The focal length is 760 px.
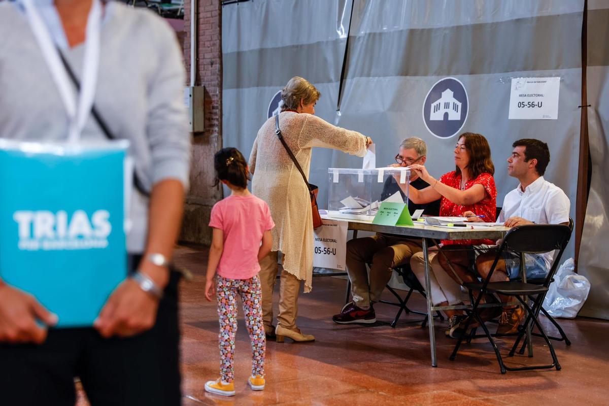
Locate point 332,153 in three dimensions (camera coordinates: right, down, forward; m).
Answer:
(0.33, -0.58, 8.88)

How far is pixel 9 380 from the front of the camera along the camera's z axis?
4.45 ft

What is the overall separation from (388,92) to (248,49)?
8.89ft

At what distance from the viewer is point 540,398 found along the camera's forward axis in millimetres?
4273

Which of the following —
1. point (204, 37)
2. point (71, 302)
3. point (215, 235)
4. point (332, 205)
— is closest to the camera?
point (71, 302)

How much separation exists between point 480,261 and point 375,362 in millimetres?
1044

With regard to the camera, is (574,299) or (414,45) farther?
(414,45)

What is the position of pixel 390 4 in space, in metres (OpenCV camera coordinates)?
(0.93, -2.16, 8.23)

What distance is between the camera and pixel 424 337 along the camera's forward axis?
18.9ft

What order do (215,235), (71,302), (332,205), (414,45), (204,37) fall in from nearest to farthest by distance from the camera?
1. (71,302)
2. (215,235)
3. (332,205)
4. (414,45)
5. (204,37)

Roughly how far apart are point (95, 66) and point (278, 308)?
5.55 meters

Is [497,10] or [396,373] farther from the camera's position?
[497,10]

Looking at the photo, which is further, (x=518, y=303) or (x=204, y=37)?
(x=204, y=37)

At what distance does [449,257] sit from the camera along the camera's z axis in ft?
17.8

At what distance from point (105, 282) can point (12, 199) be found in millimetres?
209

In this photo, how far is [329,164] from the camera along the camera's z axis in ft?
29.3

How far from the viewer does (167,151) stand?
1409mm

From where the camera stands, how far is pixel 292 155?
5.36 metres

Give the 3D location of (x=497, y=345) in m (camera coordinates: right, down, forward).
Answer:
(1.41, 1.04, 5.55)

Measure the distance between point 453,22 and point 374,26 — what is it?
1.07 meters

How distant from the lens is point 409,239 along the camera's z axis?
20.4ft

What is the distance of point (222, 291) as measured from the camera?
421 centimetres

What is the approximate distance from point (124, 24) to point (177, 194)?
1.11 ft
